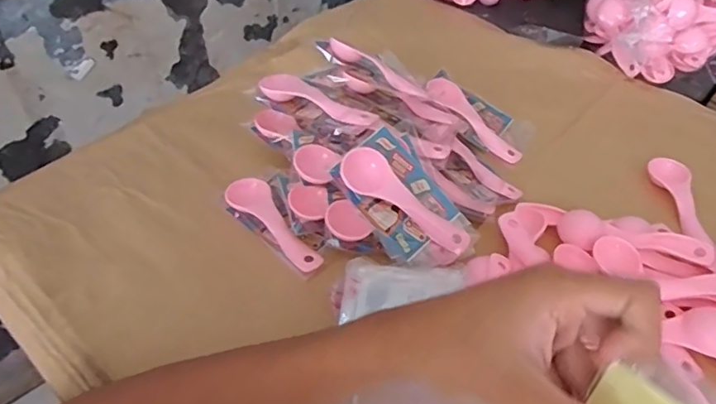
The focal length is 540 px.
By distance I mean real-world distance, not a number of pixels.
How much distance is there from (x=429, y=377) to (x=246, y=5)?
41.43 inches

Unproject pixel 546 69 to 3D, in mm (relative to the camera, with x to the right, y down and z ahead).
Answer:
(217, -152, 608)

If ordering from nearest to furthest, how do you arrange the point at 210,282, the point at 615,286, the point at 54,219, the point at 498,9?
the point at 615,286 → the point at 210,282 → the point at 54,219 → the point at 498,9

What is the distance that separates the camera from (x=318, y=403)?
277 mm

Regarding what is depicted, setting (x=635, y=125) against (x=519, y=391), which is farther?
(x=635, y=125)

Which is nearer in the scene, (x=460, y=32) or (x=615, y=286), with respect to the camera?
(x=615, y=286)

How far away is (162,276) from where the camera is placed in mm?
406

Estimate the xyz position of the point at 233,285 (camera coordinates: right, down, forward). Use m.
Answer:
(-0.089, 0.060, 0.404)

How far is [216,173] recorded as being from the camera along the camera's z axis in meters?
0.489

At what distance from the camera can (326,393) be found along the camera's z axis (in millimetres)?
277

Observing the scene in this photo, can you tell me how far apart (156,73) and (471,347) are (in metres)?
0.995

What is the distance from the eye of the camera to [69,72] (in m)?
0.981

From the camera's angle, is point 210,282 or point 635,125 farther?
point 635,125

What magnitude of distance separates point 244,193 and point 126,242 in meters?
0.095

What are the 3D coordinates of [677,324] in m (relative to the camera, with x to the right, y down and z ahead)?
(0.222, 0.085, 0.360)

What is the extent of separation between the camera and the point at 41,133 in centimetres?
100.0

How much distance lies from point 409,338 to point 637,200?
30.4 centimetres

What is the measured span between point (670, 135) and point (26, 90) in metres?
0.967

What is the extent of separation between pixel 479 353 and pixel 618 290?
0.221ft

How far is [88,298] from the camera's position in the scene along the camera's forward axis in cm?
39.8

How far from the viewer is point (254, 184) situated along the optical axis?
46.8 centimetres

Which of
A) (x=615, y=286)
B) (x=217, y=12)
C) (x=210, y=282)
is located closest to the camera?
(x=615, y=286)

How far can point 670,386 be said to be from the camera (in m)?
0.222
